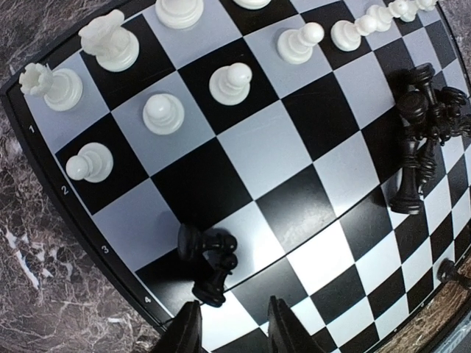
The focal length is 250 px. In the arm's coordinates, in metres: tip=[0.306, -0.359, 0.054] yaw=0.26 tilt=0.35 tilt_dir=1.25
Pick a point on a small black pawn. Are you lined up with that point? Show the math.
Small black pawn: pixel (208, 290)
Where the gripper would land: (226, 286)
Offset right in the picture: about -0.010 m
Offset up in the picture: about 0.006 m
Picture right, in the arm's axes = (cos(yaw), sin(yaw)) = (cos(0.26), sin(0.26)) = (0.966, 0.257)
Picture up, in the arm's axes = (-sin(yaw), cos(yaw)) = (-0.257, 0.966)
Move = offset right * picture right + offset up * picture up = -0.010 * (0.966, 0.257) + 0.006 * (-0.257, 0.966) = (-0.011, 0.003) m
New position = tip + move = (0.306, -0.359) + (-0.011, 0.003) = (0.295, -0.356) m
Distance to move = sqrt((-0.011)^2 + 0.003^2) = 0.011 m
Lined up (within 0.02 m)? 0.011 < 0.02, so yes
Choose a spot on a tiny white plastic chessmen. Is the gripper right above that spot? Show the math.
Tiny white plastic chessmen: pixel (295, 44)
Where the gripper would land: (226, 286)
Offset right in the picture: about 0.028 m
Offset up in the picture: about 0.106 m
Picture right, in the arm's axes = (cos(yaw), sin(yaw)) = (cos(0.26), sin(0.26)) = (0.966, 0.257)
Picture up, in the arm's axes = (-sin(yaw), cos(yaw)) = (-0.257, 0.966)
Move = offset right * picture right + offset up * picture up = 0.028 * (0.966, 0.257) + 0.106 * (-0.257, 0.966) = (0.000, 0.110) m
New position = tip + move = (0.306, -0.359) + (0.000, 0.110) = (0.306, -0.249) m
Distance to move = sqrt(0.000^2 + 0.110^2) = 0.110 m
Lined up (within 0.02 m)? 0.110 >= 0.02, so no
